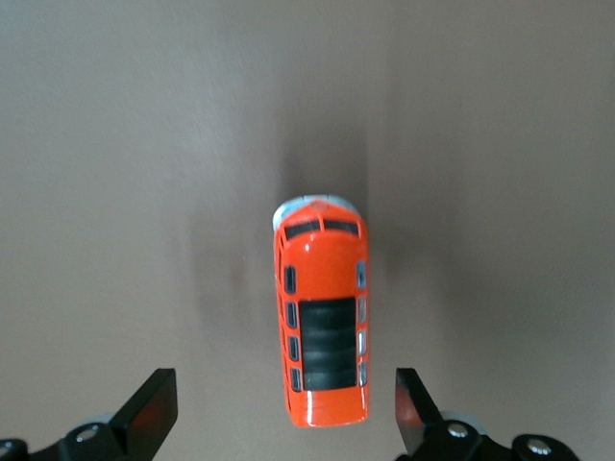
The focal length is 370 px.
- Is point [328, 317] in excess of 14 cm from the lens?
a: No b: Yes
- b: Yes
- What depth would a depth sensor at the camera report for point [60, 367]?
a: 4.9 cm b: 2.3 cm c: 10.6 cm d: 22.9 cm
- d: 22.9 cm
- Could you estimate how far point [126, 400] is from the camera?
a: 23.8 cm b: 48.0 cm c: 96.9 cm
- a: 23.8 cm
